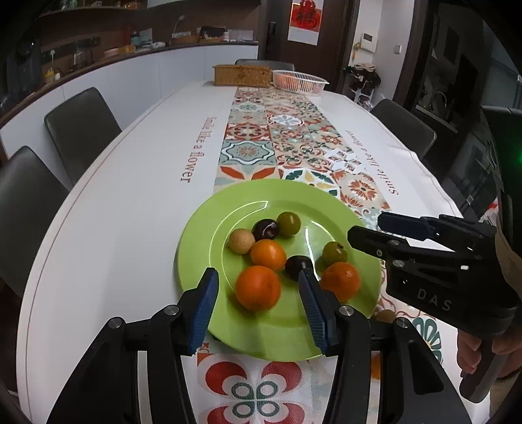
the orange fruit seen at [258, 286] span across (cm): 3.7
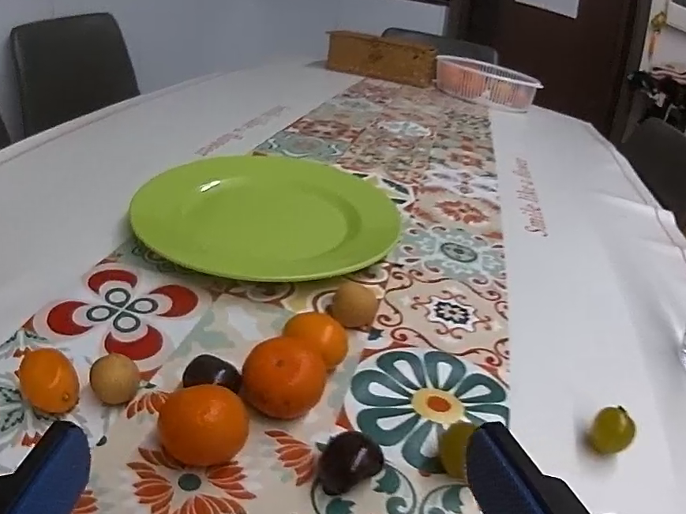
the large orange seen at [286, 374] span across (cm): 4.0
